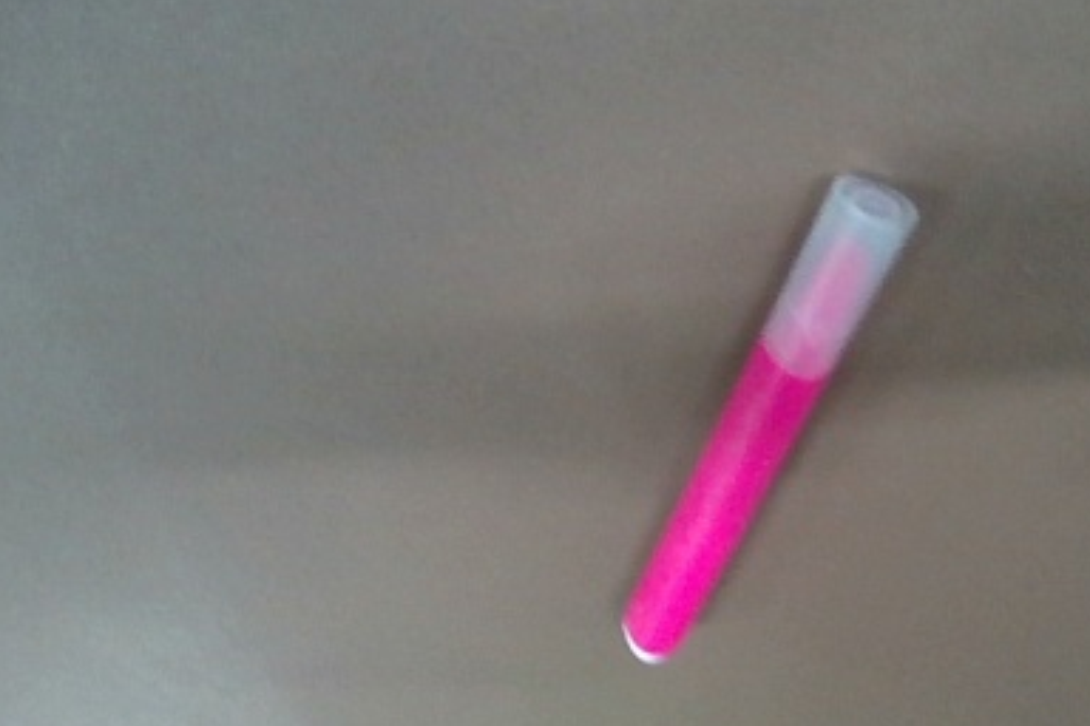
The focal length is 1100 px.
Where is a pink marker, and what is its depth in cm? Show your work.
Pixel: (759, 426)
Endpoints: (725, 404), (796, 439)
Size in pixels = sqrt((796 - 725)^2 + (439 - 404)^2) = 79 px
Physical size ≈ 1.6 cm
Distance = focal length * physical size / size in pixels = 1100 * 1.6 / 79 = 22.3 cm
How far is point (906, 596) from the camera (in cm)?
25.4
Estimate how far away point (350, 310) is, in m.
0.233
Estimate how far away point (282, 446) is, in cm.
26.2
